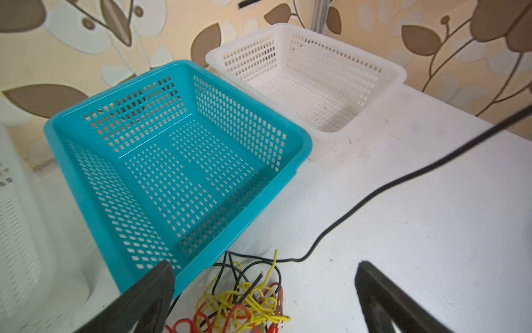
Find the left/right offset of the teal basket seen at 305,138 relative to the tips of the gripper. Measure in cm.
5.9 centimetres right, roughly.
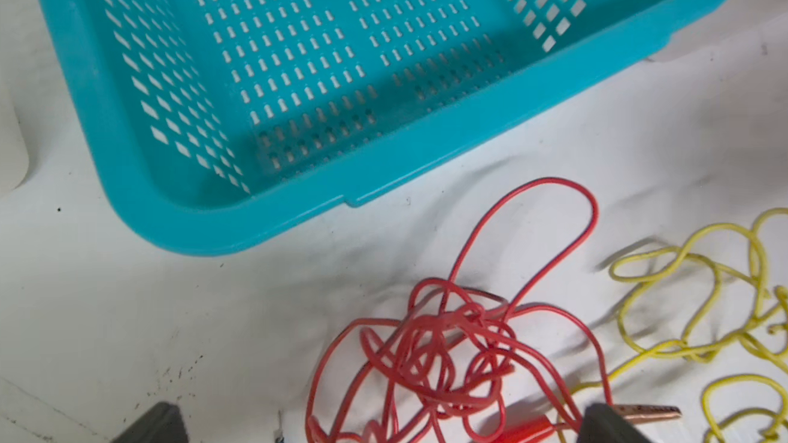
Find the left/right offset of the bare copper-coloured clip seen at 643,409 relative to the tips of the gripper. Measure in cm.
13.7 centimetres right, roughly.
